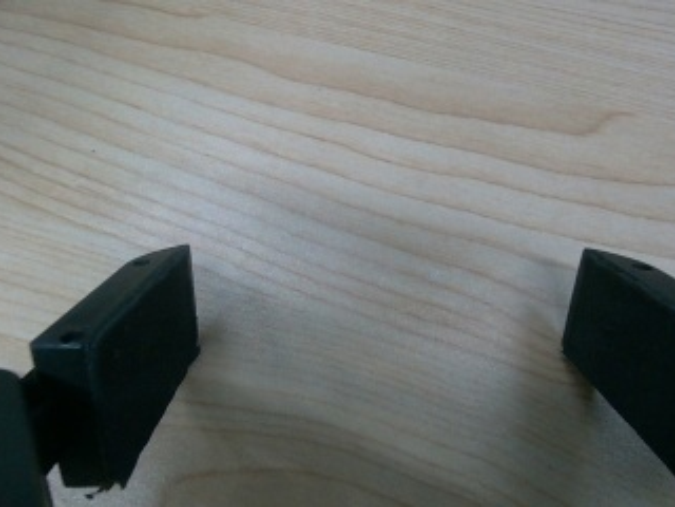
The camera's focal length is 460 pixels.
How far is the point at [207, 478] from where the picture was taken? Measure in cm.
8.9 cm
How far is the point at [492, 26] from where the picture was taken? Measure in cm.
15.0 cm
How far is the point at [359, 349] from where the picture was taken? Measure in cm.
10.1 cm
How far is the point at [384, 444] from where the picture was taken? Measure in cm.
9.2 cm
